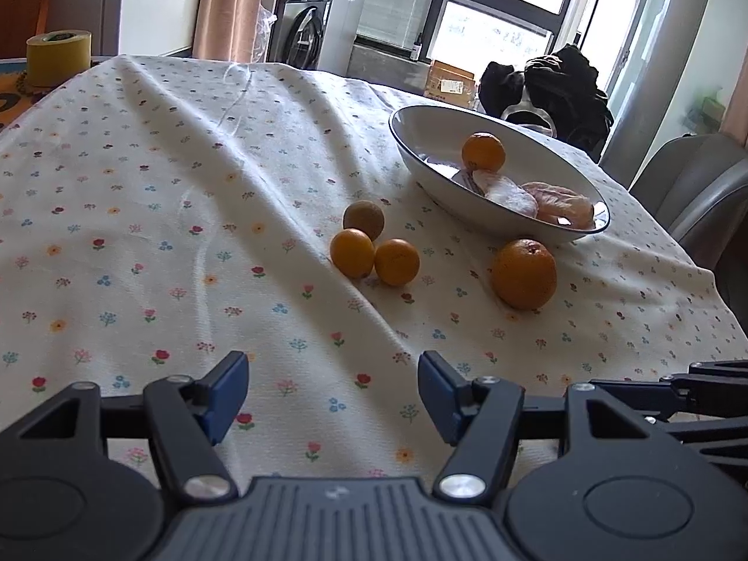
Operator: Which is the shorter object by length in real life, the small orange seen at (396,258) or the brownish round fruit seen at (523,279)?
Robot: small orange
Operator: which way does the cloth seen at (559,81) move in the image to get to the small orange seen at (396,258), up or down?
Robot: down
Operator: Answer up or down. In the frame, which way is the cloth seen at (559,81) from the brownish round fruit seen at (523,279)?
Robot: up
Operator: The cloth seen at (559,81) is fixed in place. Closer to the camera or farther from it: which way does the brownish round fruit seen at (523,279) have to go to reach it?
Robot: farther
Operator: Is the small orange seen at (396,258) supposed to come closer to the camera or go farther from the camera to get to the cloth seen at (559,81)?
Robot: farther
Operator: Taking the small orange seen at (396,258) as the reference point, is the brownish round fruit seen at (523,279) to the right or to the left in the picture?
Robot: right
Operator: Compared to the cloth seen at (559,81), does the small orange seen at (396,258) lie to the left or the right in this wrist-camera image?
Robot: left
